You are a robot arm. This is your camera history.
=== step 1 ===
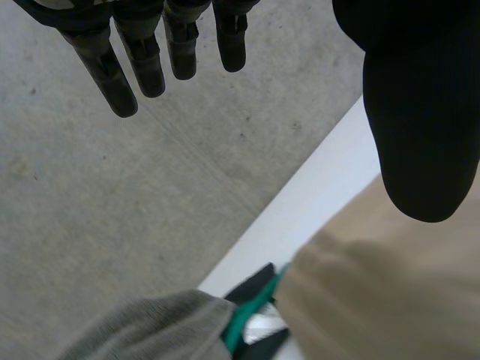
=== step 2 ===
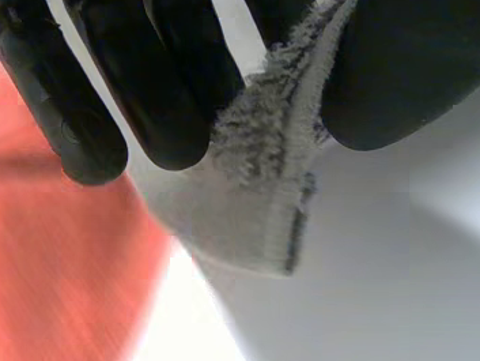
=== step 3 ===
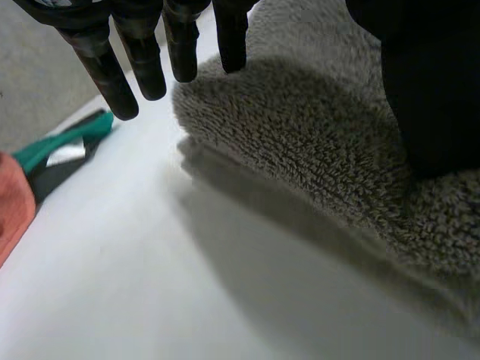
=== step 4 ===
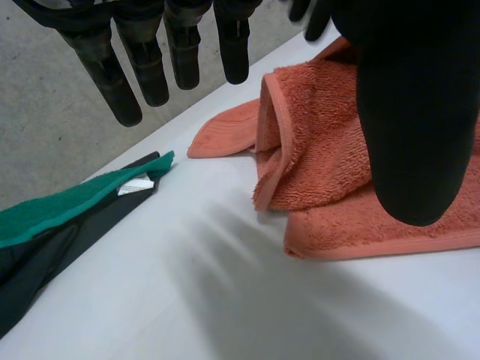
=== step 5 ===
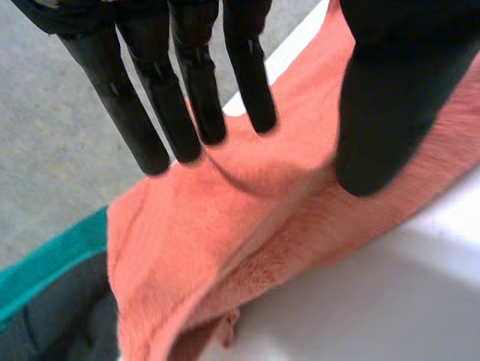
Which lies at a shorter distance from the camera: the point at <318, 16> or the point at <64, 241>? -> the point at <64, 241>
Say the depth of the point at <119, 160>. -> 59.9 cm
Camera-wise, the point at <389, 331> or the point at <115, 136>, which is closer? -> the point at <389, 331>
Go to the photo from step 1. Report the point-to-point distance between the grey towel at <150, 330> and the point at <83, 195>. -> 36.0 cm
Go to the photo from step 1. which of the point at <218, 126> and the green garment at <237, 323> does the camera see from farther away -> the point at <218, 126>
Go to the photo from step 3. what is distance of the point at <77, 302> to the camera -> 18.7 cm
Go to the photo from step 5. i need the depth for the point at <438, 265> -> 12.1 cm
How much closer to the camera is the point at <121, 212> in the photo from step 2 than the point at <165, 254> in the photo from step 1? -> 29.5 cm
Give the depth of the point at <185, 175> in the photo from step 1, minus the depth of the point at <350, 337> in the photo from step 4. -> 46.9 cm
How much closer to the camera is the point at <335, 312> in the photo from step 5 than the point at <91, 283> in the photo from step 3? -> 5.5 cm
